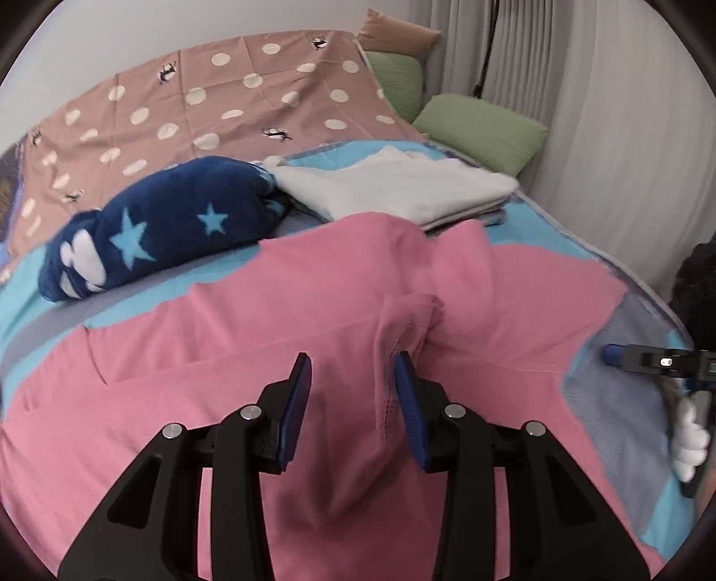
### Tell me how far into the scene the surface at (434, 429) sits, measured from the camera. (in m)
Roughly 0.072 m

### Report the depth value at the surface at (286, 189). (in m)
Roughly 0.285 m

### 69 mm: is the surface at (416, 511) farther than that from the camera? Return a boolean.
True

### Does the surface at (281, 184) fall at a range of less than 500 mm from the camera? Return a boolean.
True

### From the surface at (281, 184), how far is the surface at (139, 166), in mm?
Roughly 505 mm

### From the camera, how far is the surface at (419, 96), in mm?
Roughly 1061 mm

